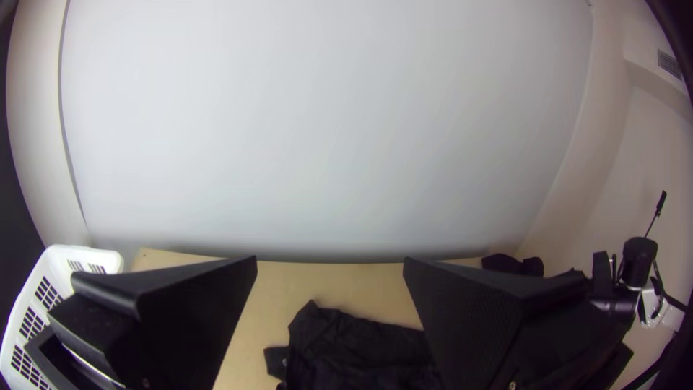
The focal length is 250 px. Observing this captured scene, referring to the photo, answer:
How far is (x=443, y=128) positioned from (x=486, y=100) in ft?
0.548

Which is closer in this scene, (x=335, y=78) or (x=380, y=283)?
(x=335, y=78)

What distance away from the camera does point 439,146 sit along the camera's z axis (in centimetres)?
60.3

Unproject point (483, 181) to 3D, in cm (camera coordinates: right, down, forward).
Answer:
(49.4, -5.8, 68.8)

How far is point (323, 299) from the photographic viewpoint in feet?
1.723

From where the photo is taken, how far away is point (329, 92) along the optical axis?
0.505 metres

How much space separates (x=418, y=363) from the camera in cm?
39.9

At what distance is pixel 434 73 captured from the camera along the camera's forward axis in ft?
1.633

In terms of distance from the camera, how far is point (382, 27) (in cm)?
43.7

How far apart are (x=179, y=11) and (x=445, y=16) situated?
0.612 metres

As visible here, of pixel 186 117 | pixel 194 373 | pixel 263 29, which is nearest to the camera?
pixel 194 373

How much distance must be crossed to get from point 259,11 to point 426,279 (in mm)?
555

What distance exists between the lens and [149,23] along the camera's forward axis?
1.157ft

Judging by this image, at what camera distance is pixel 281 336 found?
425 mm

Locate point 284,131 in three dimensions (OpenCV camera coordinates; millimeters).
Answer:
(-101, -152, 538)

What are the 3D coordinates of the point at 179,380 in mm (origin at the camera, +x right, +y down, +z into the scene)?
(-41, 50, 45)

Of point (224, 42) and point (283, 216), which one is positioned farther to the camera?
point (283, 216)

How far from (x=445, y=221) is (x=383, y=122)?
0.404 m

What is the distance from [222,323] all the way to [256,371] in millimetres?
391

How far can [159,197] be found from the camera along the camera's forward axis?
577 mm

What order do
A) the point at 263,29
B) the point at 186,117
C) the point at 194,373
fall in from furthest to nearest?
the point at 186,117, the point at 263,29, the point at 194,373

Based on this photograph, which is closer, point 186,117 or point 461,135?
point 186,117

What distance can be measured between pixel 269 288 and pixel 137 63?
2.072 ft
